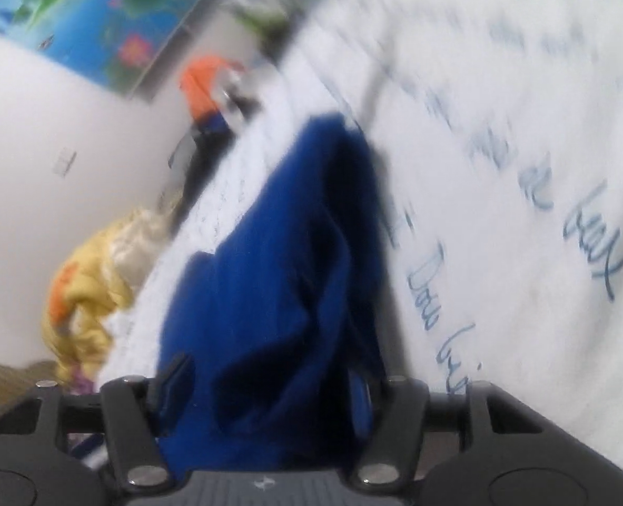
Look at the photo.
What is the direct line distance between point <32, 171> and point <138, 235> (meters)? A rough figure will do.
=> 1.6
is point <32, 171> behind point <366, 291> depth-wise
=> Yep
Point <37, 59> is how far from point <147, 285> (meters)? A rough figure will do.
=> 2.1
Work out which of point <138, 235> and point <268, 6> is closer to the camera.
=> point <138, 235>
